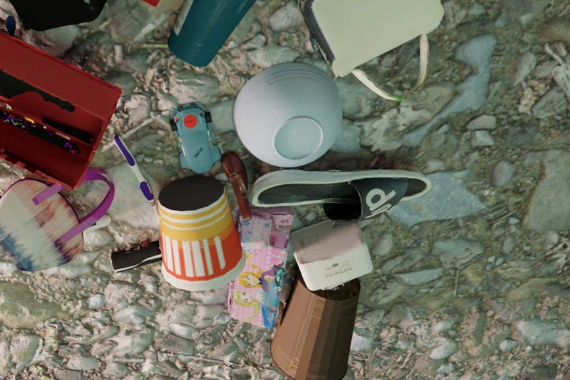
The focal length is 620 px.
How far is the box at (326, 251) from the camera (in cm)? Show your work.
Opposite edges: (298, 266), (364, 240)
Real span across the line of sight ≈ 11.0 cm
Apparent span = √((364 - 298)² + (266 - 240)²) = 71 px
Distance = focal length × real span / apparent span = 620 × 11.0 / 71 = 96.1 cm
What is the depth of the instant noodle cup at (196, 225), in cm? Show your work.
Opposite edges: (200, 175), (200, 291)
Real span across the line of sight ≈ 16.5 cm
Apparent span = 291 - 175 = 116 px
Distance = focal length × real span / apparent span = 620 × 16.5 / 116 = 88.2 cm
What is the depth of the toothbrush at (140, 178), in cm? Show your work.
Opposite edges: (115, 135), (157, 213)
Real span across the line of sight ≈ 12.7 cm
Apparent span = √((157 - 115)² + (213 - 135)²) = 89 px
Distance = focal length × real span / apparent span = 620 × 12.7 / 89 = 88.5 cm
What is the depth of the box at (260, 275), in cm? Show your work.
Opposite edges: (267, 208), (247, 323)
Real span across the line of sight ≈ 18.3 cm
Apparent span = √((267 - 247)² + (323 - 208)²) = 117 px
Distance = focal length × real span / apparent span = 620 × 18.3 / 117 = 97.0 cm
